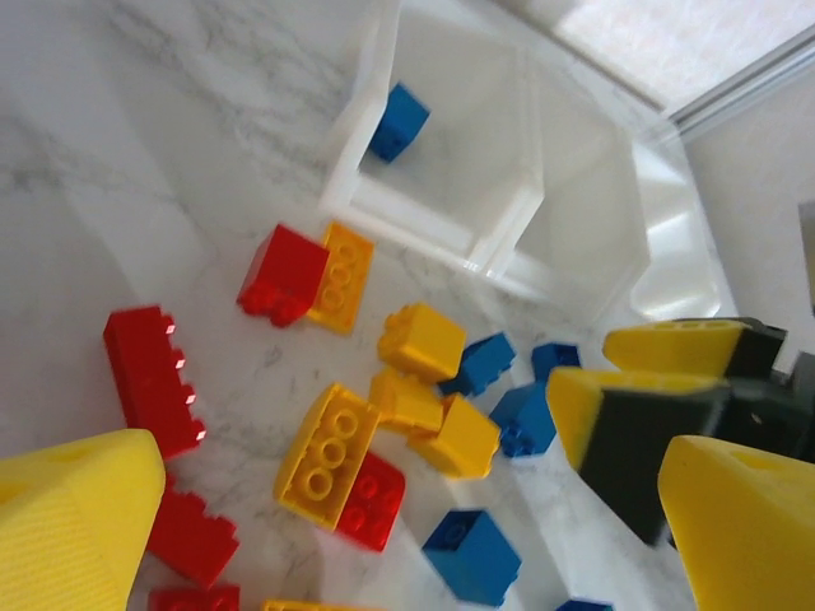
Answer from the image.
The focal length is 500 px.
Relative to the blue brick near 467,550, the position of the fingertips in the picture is higher.
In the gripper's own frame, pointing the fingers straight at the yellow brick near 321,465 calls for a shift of 4.4 centimeters left and 11.5 centimeters down.
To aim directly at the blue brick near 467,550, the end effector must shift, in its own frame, down.
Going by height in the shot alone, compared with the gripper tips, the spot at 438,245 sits higher.
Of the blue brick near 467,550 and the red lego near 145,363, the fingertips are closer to the red lego.
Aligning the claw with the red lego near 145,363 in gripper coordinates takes 10.8 centimeters left and 4.8 centimeters down.
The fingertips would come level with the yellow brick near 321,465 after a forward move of 10.2 centimeters.
